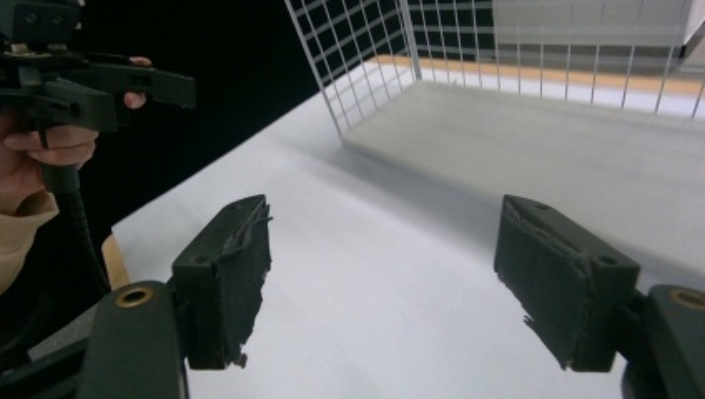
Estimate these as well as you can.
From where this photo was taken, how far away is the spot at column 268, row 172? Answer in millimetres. Approx. 485 millimetres
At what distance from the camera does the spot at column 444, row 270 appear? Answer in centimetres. Approx. 28.8 centimetres
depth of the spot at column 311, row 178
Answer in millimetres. Approx. 443 millimetres
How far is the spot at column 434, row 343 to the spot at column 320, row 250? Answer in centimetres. Approx. 14.3 centimetres
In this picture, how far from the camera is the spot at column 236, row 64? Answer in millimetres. Approx. 874 millimetres
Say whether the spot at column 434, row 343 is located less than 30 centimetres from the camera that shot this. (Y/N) Y
